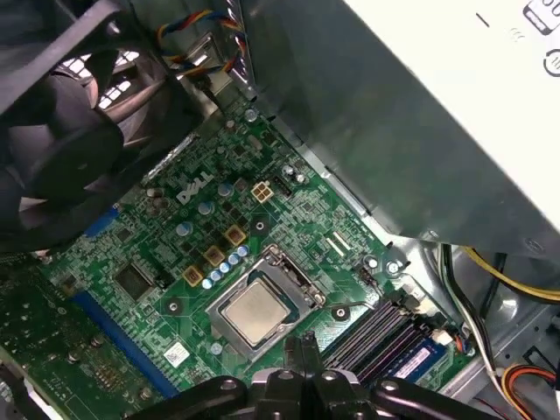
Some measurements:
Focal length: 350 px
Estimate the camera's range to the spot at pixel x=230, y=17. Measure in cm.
15 centimetres
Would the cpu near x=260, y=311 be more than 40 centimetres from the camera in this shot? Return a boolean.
false
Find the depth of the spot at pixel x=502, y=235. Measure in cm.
10 centimetres
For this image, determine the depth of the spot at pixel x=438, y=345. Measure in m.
0.20 metres
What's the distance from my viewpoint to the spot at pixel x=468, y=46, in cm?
8 centimetres
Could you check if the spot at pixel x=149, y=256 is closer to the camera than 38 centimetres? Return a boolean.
true
